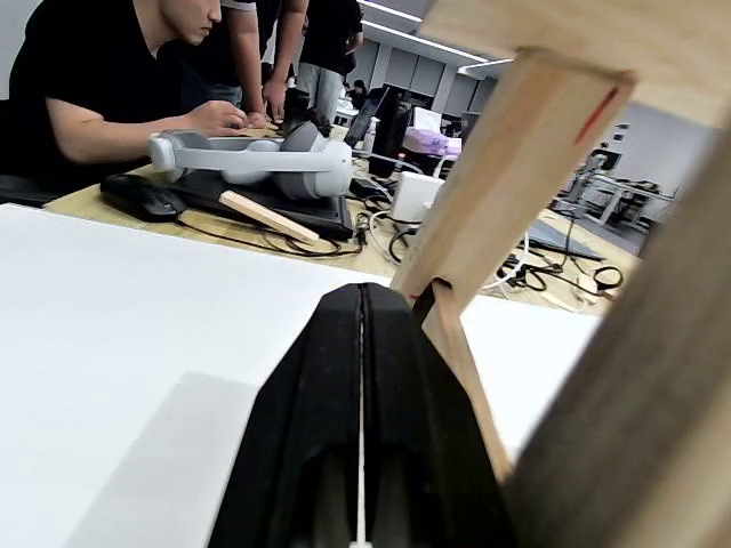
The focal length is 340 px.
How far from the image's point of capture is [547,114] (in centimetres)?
11.3

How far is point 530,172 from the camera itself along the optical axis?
122mm

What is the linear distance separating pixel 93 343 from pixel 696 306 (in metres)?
0.289

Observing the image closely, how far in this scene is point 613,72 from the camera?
0.347 ft

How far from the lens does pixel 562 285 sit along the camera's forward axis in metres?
0.583

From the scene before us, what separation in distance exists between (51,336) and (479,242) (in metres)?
0.267

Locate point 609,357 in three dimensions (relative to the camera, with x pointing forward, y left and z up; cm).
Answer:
(6.5, -4.6, -1.4)

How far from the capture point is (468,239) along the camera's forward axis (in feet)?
0.448

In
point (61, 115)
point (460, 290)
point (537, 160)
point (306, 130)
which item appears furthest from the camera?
point (61, 115)

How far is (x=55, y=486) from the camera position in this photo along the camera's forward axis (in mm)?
152

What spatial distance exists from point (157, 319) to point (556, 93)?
11.00 inches

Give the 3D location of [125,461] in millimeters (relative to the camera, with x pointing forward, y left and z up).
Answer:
(170, 117, -88)

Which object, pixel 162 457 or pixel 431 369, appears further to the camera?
pixel 162 457

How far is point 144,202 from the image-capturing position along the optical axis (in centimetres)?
39.7

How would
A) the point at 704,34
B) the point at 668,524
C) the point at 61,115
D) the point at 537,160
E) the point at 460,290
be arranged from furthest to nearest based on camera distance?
the point at 61,115 > the point at 460,290 > the point at 537,160 > the point at 704,34 > the point at 668,524

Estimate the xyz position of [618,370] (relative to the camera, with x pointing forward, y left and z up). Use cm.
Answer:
(6.2, -4.6, -1.6)

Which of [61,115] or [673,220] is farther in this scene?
[61,115]

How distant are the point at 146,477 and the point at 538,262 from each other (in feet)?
2.255

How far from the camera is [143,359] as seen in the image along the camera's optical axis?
0.226 metres

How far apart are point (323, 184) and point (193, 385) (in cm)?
35.9

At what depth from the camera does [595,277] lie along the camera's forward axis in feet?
2.136

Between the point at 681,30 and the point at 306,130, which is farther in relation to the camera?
the point at 306,130

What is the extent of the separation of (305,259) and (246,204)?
0.349 feet
